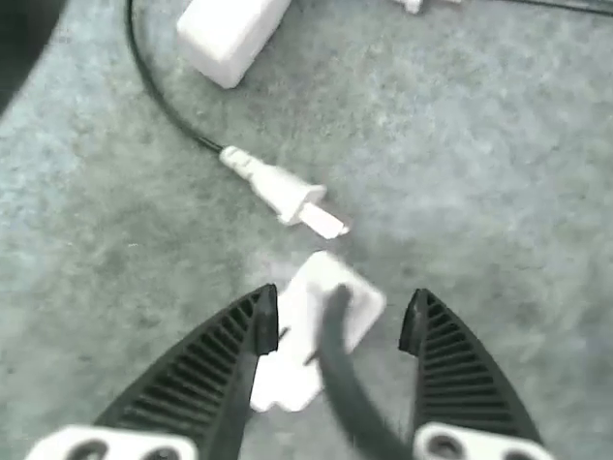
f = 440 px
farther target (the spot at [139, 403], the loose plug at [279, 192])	the loose plug at [279, 192]
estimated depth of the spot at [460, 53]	175mm
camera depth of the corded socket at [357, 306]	162mm
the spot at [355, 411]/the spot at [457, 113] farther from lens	the spot at [457, 113]
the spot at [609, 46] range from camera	168mm
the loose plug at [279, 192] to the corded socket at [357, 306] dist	52mm
